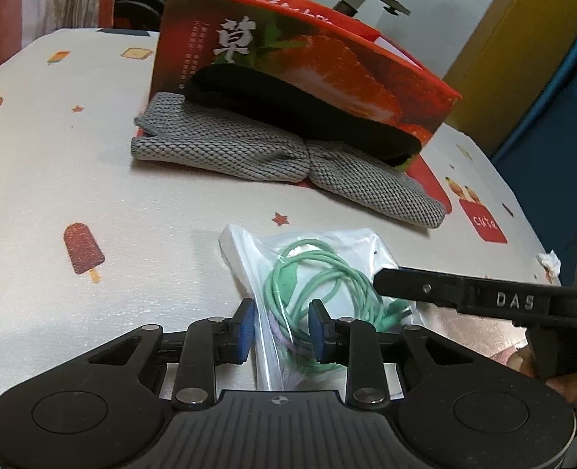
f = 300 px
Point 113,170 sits 0.181 m from the camera.
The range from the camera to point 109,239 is 0.151 m.
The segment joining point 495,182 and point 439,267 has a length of 0.412 m.
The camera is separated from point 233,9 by 0.164 m.
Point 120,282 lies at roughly 0.140 m from the camera.
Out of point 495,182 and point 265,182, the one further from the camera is point 495,182.
